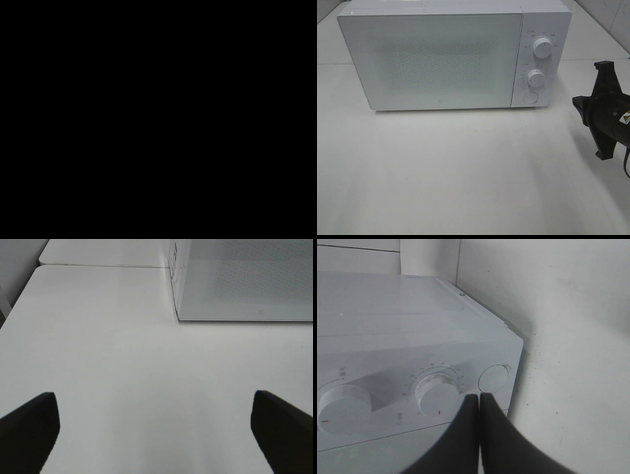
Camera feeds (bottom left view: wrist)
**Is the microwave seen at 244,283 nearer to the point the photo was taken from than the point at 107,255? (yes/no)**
yes

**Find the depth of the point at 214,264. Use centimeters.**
The point at 214,264 lies at roughly 41.4 cm from the camera.

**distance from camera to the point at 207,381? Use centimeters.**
The camera sees the point at 207,381 at a depth of 42.2 cm.

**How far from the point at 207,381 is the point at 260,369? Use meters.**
distance from the point at 260,369 to the point at 207,381 is roughly 0.104 m

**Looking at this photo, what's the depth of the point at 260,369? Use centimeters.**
The range from the camera to the point at 260,369 is 44.2 cm.

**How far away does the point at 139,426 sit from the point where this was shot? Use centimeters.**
The depth of the point at 139,426 is 36.3 cm.

